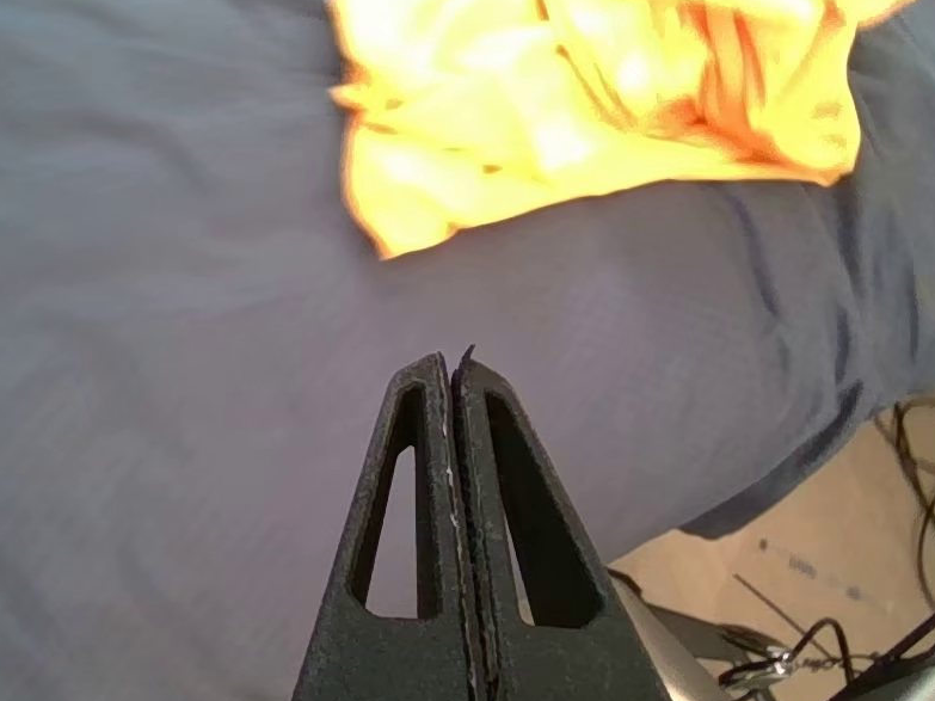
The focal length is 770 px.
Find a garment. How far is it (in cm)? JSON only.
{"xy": [595, 90], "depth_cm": 37.6}
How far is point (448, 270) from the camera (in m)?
0.36
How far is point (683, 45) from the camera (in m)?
0.38
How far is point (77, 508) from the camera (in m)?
0.29
